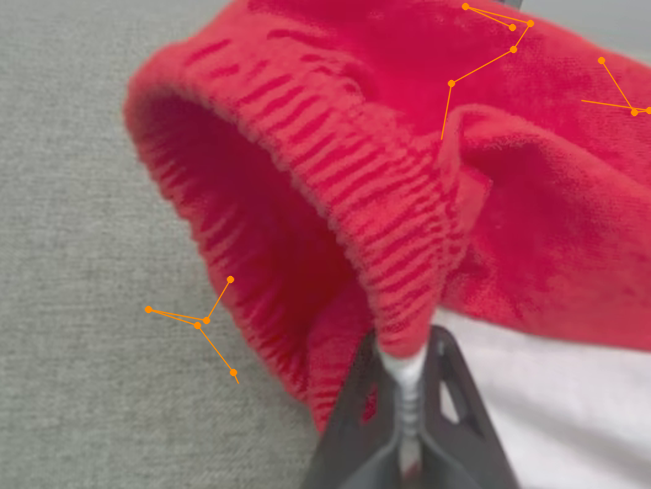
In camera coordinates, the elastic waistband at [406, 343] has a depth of 3.4 inches.
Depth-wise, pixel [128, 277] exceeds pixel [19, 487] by 1.6 inches.
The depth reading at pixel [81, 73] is 9.3 inches.
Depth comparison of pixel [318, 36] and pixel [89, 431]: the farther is pixel [89, 431].
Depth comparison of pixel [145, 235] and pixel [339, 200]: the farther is pixel [145, 235].
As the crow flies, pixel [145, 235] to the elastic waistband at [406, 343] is 4.0 inches.
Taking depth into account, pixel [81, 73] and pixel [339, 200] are 7.3 inches apart.
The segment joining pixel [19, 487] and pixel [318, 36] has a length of 3.9 inches.
